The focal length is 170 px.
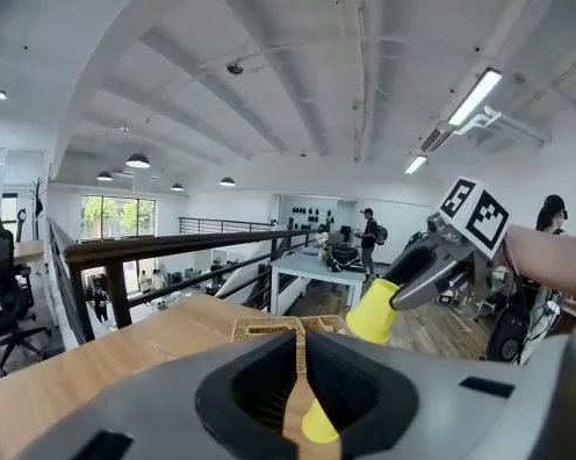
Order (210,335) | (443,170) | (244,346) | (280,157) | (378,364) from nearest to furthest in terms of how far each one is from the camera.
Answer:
(378,364) → (244,346) → (210,335) → (443,170) → (280,157)

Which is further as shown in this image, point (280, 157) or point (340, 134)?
point (280, 157)

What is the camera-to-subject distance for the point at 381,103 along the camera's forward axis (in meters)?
2.769

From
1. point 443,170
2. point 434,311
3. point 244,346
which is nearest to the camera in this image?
point 244,346

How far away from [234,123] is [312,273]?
471.6 centimetres

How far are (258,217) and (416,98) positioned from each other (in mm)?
5657

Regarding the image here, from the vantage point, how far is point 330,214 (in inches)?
244.50

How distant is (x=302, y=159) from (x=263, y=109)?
2.495 metres

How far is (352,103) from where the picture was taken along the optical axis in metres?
3.018

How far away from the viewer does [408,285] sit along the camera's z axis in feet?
0.629

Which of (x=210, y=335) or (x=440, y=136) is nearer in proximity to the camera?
(x=210, y=335)

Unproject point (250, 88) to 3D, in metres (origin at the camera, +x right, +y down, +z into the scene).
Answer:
(-0.793, -2.910, 3.090)

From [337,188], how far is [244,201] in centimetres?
340.3

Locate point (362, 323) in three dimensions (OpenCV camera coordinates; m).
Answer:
(0.107, 0.134, 0.218)

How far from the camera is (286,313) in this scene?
207.5 centimetres

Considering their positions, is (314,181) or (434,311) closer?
(434,311)

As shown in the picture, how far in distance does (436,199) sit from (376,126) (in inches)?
124.64

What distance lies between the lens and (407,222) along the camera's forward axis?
495.5cm

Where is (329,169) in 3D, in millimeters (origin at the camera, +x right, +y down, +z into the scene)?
(1392, -2109, 5790)

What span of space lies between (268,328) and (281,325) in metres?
0.036

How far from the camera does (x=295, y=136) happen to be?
4940 millimetres

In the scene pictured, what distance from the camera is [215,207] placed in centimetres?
665.6

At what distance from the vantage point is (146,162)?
3.159 meters
